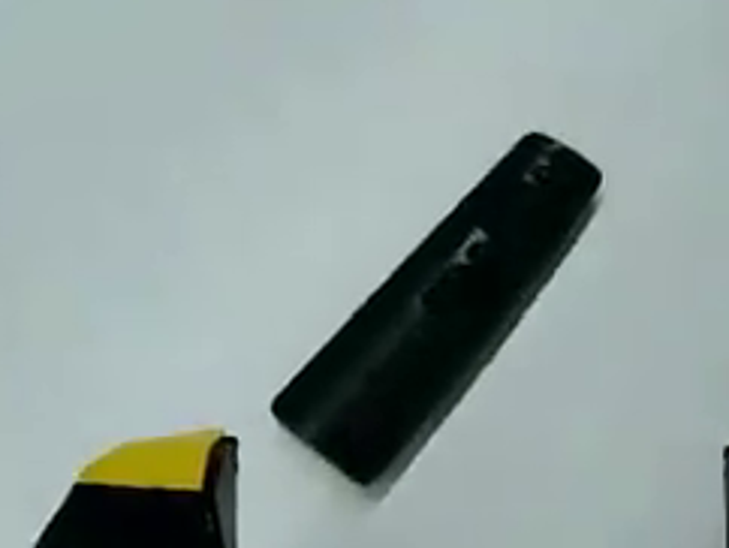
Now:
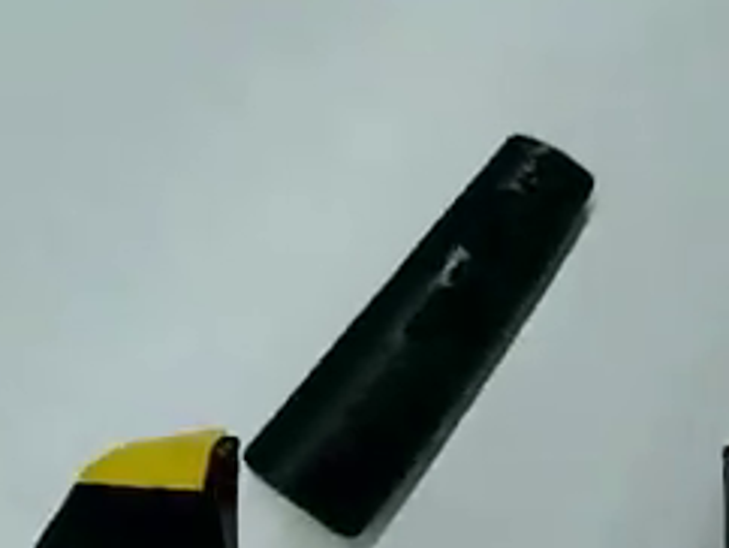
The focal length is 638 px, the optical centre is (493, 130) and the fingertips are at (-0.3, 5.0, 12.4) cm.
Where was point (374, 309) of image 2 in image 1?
[392, 286]
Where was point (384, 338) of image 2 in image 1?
[400, 313]
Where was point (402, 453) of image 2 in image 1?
[415, 412]
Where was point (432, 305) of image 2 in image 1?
[447, 281]
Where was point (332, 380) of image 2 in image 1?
[352, 348]
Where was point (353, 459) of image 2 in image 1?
[368, 425]
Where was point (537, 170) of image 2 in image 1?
[550, 164]
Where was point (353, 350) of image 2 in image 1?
[371, 324]
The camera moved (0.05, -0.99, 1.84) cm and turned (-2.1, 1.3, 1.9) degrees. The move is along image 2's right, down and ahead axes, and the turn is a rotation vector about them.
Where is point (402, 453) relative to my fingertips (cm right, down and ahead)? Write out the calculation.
Same point in image 1: (415, 412)
Lens distortion: too large to triangulate
Depth by eye ≈ 15.5 cm
Right of the camera ≈ -2.5 cm
Down from the camera ≈ 8.7 cm
From the fingertips = (right, down, depth) - fingertips = (-2.5, 8.7, 15.5) - (-0.3, 5.0, 12.4) = (-2.2, 3.7, 3.1) cm
If I closed now, would that point be between the fingertips? no
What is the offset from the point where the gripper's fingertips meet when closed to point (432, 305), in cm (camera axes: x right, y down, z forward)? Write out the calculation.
Same point in image 1: (447, 281)
Lens distortion: small
Corrected for the turn = (447, 281) rotated by (2.1, -1.3, -1.9) degrees = (437, 258)
Parallax in y = 258 - 305 = -47 px
Pixels from centre = 258 - 130 = 128 px
Depth = (focal length · move down - pixels from centre · move ahead) / parallax = (638 · (-0.99) - 128 · 1.84) / (-47) = (-631.62 - 235.52) / (-47) = -867.14 / (-47) = 18.4 cm
Right of the camera = (x - centre x) · depth / focal length = (432 - 493) · 18.4 / 638 = -1.8 cm
Down from the camera = (y - centre y) · depth / focal length = (305 - 130) · 18.4 / 638 = 5.0 cm
From the fingertips = (right, down, depth) - fingertips = (-1.8, 5.0, 18.4) - (-0.3, 5.0, 12.4) = (-1.5, 0.0, 6.0) cm
If I closed now, would that point be between the fingertips? no
